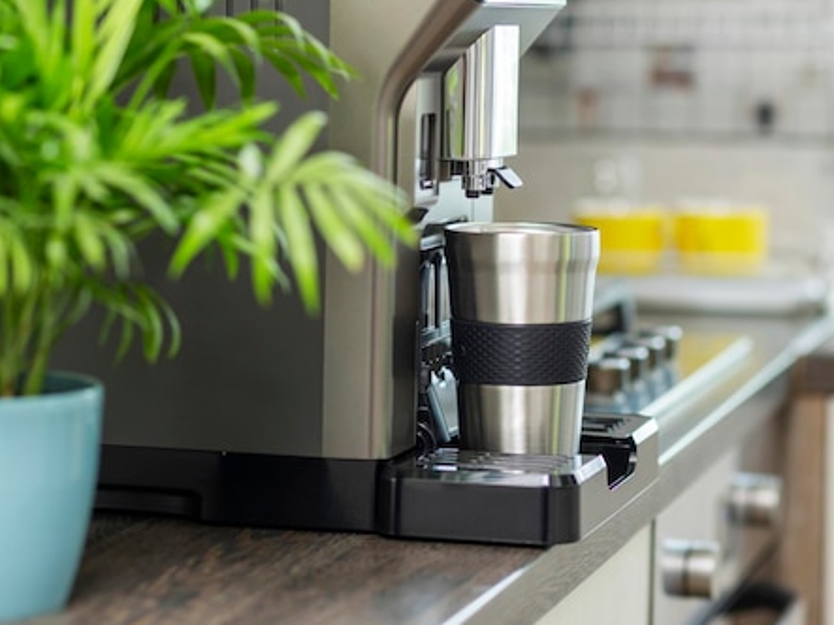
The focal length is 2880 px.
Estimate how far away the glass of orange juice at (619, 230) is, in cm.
298.9
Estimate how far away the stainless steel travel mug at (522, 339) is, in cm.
163.1
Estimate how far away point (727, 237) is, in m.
2.966
